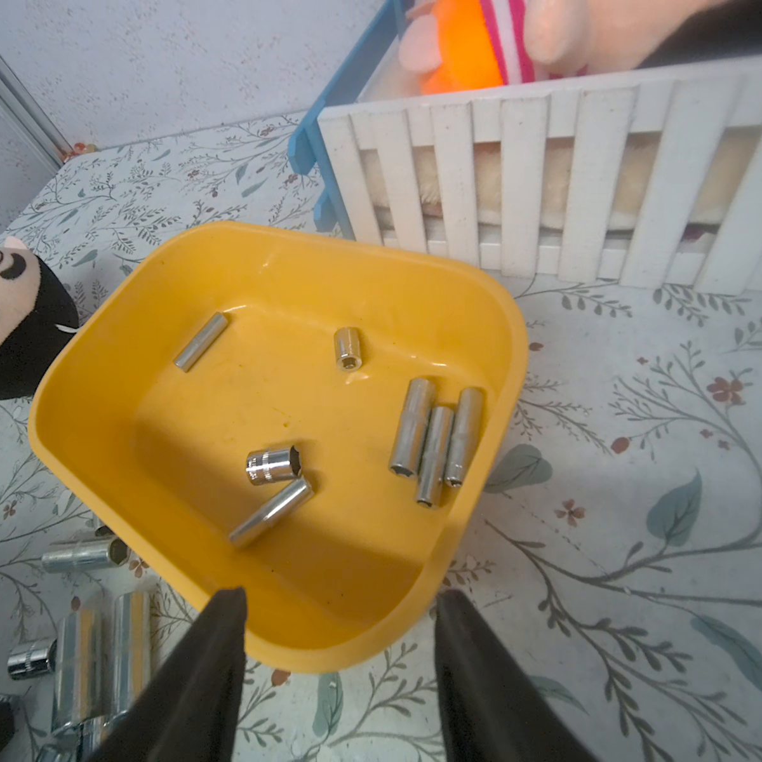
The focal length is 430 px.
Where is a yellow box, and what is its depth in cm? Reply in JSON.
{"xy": [145, 435], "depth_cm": 28.7}
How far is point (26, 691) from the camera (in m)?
0.22
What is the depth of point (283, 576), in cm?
20.9
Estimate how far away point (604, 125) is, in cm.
17.8
